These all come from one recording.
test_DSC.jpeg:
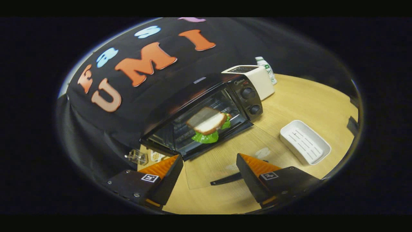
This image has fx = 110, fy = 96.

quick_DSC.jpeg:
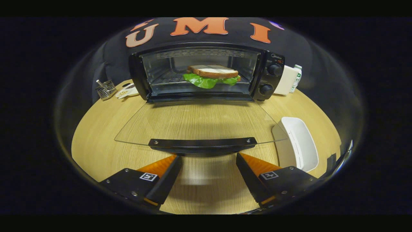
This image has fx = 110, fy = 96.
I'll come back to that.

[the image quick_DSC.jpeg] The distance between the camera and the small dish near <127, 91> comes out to 376 mm.
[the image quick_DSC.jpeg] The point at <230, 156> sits 170 mm from the camera.
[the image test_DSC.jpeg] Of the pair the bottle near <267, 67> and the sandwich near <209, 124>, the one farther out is the bottle.
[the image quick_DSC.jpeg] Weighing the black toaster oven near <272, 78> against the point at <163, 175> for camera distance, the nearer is the point at <163, 175>.
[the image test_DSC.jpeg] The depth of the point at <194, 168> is 323 mm.
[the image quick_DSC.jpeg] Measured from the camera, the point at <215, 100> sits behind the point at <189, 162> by 129 mm.
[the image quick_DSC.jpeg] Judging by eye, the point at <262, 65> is 188 mm from the camera.
